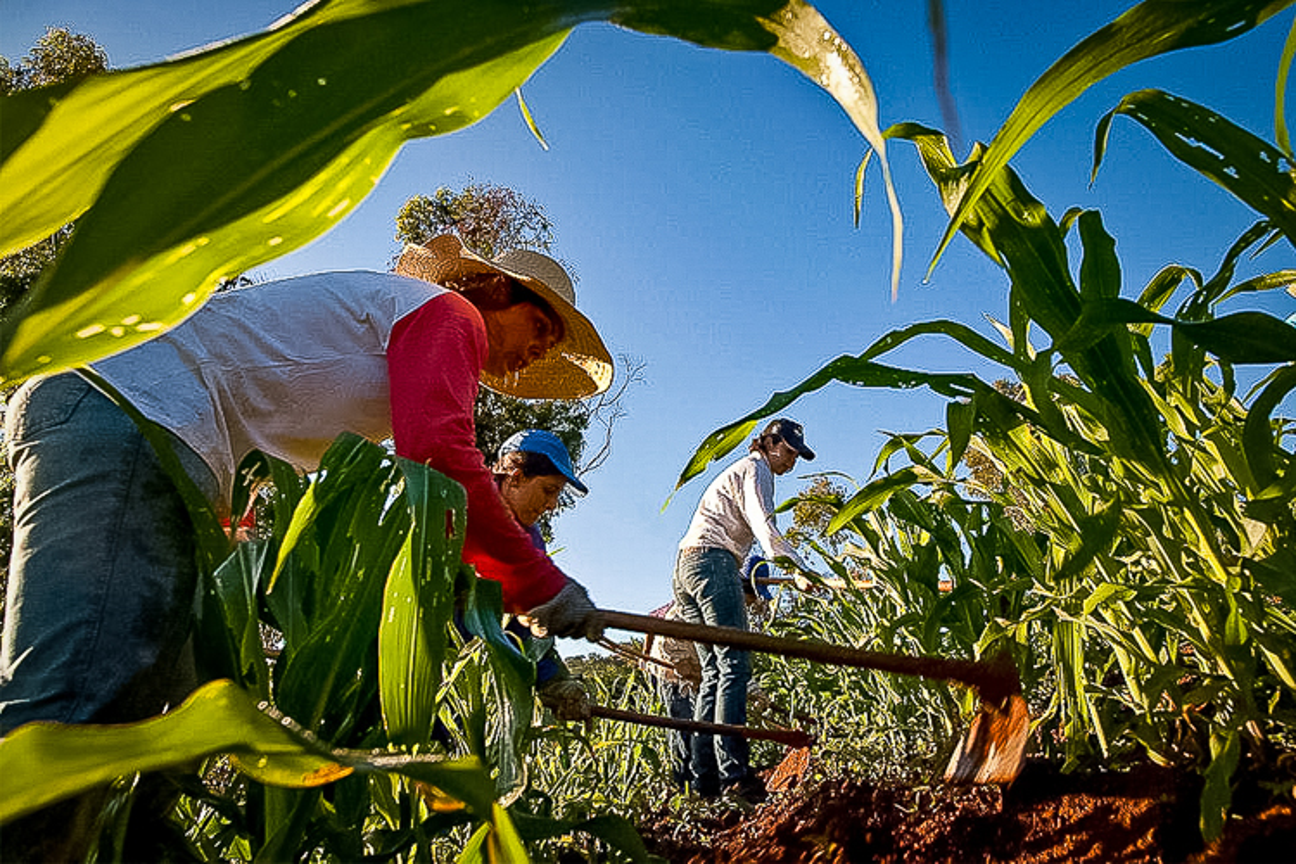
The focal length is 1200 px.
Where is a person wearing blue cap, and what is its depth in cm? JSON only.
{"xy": [529, 501], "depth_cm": 304.2}
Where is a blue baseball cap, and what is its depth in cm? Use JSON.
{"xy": [545, 450], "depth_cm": 303.9}
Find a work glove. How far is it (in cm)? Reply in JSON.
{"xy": [565, 616], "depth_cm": 196.8}
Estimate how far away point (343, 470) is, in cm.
151.8
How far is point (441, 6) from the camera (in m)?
0.935
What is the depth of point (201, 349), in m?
1.748
